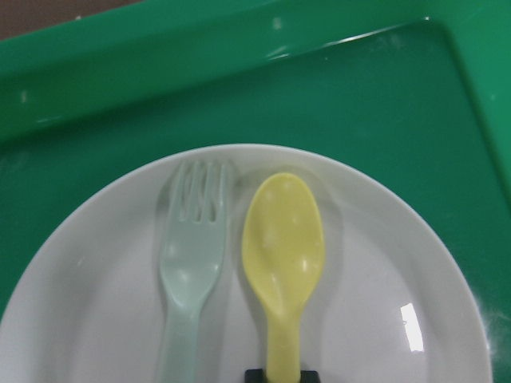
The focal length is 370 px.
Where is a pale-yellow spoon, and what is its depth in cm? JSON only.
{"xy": [283, 248], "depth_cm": 14.3}
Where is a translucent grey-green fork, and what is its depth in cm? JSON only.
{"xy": [192, 255], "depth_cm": 14.6}
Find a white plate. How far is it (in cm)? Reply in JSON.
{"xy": [399, 264], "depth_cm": 15.2}
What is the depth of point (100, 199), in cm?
14.1
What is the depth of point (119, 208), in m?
0.145
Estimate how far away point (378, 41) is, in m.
0.169
